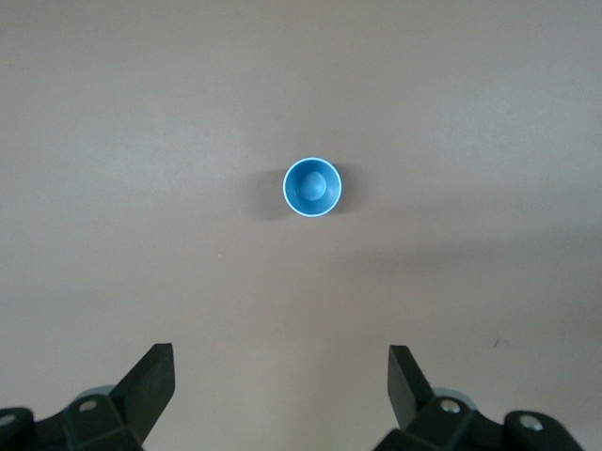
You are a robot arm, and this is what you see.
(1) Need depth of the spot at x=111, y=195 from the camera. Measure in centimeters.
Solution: 58.4
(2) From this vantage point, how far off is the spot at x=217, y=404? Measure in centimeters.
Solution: 63.4
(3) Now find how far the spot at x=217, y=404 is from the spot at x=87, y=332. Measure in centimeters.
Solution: 25.6
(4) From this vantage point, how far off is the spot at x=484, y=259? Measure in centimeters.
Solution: 60.3
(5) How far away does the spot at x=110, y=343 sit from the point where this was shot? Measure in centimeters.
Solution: 61.8
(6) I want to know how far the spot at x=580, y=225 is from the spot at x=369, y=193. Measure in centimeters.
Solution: 35.6
